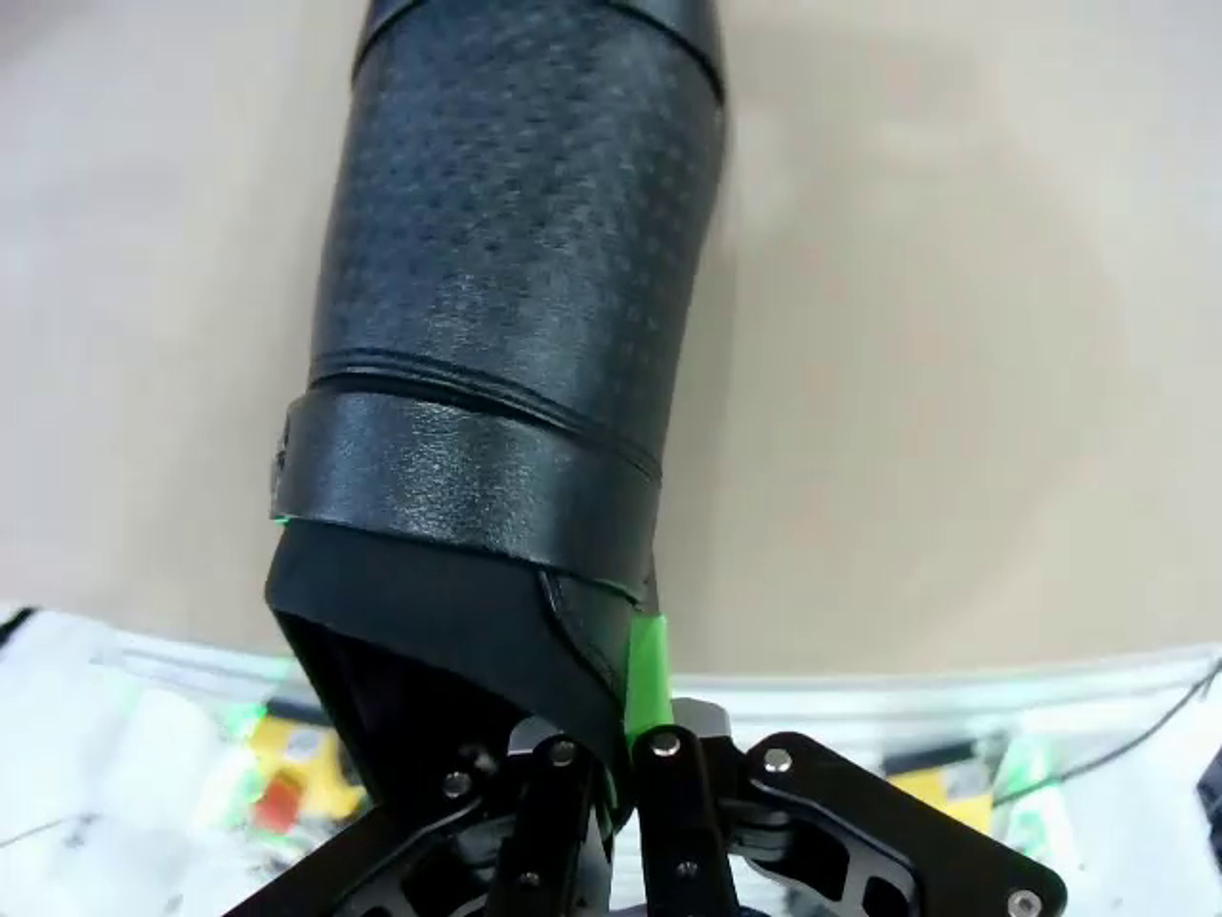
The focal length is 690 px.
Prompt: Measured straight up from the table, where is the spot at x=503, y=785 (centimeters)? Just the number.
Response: 12.5

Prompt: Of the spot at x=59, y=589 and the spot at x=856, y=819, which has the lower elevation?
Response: spot at x=59, y=589

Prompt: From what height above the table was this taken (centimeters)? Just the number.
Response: 18.6

